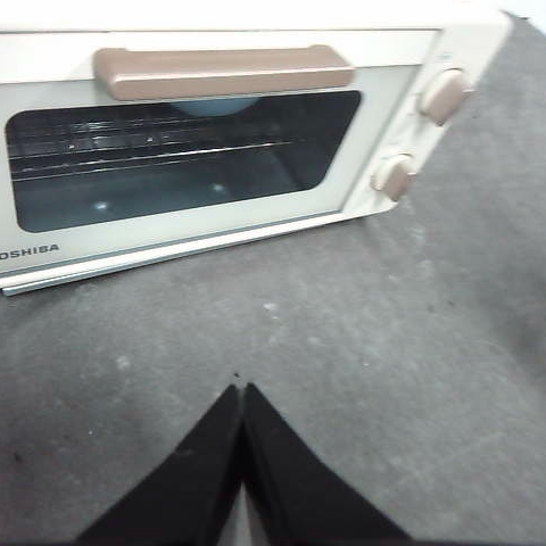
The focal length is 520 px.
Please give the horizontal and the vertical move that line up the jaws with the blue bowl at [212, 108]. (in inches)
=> Left 0.7 in / up 2.2 in.
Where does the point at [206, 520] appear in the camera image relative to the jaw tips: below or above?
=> Below.
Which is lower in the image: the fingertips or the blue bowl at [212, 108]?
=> The fingertips.
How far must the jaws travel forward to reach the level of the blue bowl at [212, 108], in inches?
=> Roughly 8.3 in.
